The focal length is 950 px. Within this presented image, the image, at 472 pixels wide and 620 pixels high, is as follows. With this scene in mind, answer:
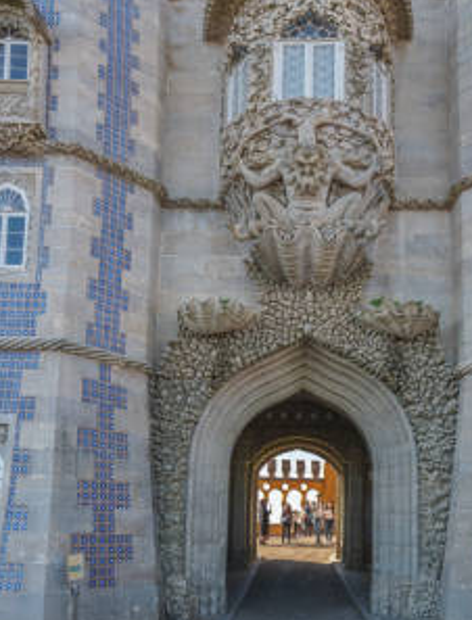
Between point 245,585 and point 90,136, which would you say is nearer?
point 90,136

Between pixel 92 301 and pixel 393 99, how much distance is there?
6.96 m

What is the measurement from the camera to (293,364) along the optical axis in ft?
57.3

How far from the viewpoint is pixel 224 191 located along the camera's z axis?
17468mm

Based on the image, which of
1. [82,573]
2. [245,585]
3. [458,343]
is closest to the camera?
[82,573]

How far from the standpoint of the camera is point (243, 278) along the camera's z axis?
17.5 metres

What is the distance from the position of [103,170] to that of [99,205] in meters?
0.66

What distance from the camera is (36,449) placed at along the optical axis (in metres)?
14.6

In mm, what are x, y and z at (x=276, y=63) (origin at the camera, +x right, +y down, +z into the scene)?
(732, -4517, 17032)

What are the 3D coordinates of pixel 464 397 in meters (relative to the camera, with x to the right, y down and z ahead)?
(3.89, 1.49, 16.21)

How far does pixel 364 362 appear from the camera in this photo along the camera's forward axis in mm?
16846

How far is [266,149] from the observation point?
16.5 metres

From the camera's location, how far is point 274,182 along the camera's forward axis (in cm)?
1649

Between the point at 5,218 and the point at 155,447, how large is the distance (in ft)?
15.1

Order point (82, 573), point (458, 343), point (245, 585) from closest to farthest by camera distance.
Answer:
point (82, 573), point (458, 343), point (245, 585)

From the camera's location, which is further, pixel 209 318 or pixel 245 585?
pixel 245 585

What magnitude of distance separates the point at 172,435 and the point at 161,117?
586 centimetres

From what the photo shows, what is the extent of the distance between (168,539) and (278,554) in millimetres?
16292

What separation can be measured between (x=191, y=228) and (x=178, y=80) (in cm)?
303

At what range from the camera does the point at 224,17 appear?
1820 centimetres

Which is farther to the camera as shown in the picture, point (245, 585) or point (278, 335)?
point (245, 585)

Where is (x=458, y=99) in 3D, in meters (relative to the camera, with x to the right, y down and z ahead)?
(4.12, -3.89, 17.05)

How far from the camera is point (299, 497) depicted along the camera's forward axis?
44.4m
